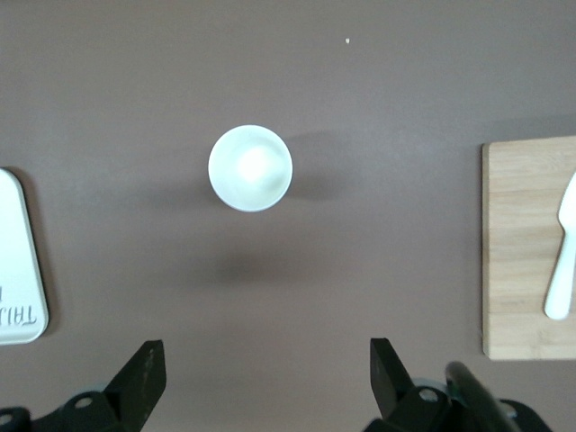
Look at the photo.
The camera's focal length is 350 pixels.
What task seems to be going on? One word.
Tabletop manipulation, in one word: grasping
Which of the two, the wooden cutting board at (x=526, y=247) or the spot at (x=168, y=299), is further from the camera?
The spot at (x=168, y=299).
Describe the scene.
A round white object, which looks like a cup or bowl seen from above, sits on a plain grey-brown surface. Part of a light wooden board with a white knife-like utensil on it is at the right, and a white object with rounded corners and lettering is cut off at the left. Two black gripper fingers reach in from the bottom edge.
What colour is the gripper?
Black
Estimate how far the wooden cutting board at (x=526, y=247) lies from the white knife at (x=562, y=269) in the physical scene. No need to be exact. Say it as you would aloud.
Four centimetres.
